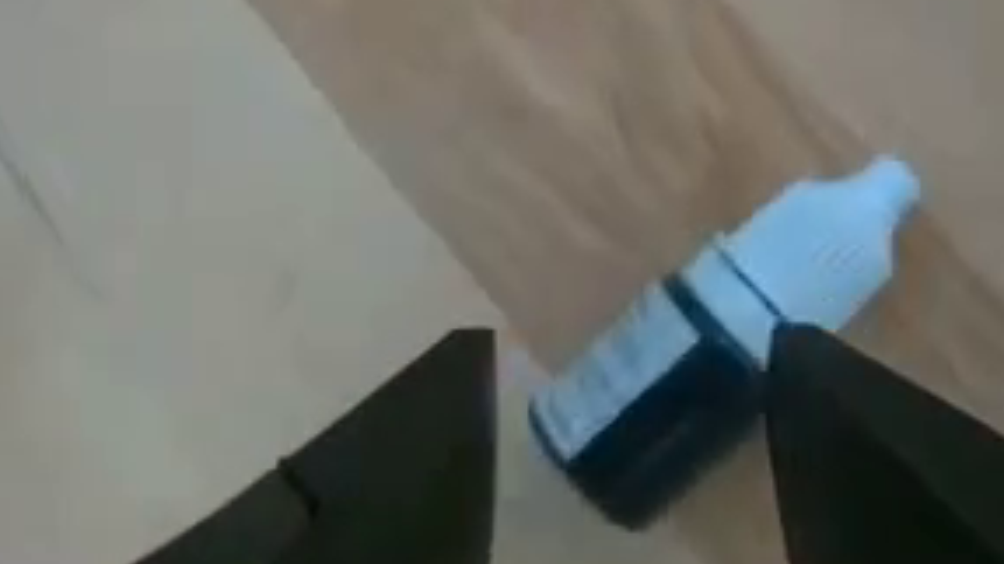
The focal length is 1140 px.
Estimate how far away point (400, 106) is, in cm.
14.9
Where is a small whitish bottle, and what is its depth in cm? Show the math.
Location: (648, 408)
Edges: (575, 479), (902, 163)
Size in the image = sqrt((902 - 575)^2 + (479 - 163)^2) = 455 px
Real size: about 5.1 cm
Distance from the camera = focal length * real size / size in the image = 1140 * 5.1 / 455 = 12.8 cm
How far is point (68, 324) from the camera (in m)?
0.159
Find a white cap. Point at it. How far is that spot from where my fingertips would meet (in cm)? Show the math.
Where the fingertips would meet: pixel (641, 383), depth: about 11.0 cm
White cap: pixel (813, 246), depth: about 12.3 cm
Forward = object depth - fingertip depth = 12.3 - 11.0 = 1.3 cm
Right of the fingertips: about 2.0 cm
Down from the fingertips: about -1.2 cm
Total distance = sqrt(forward^2 + right^2 + down^2) = sqrt(1.3^2 + 2.0^2 + (-1.2)^2) = 2.7 cm
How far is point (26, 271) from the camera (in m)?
0.162
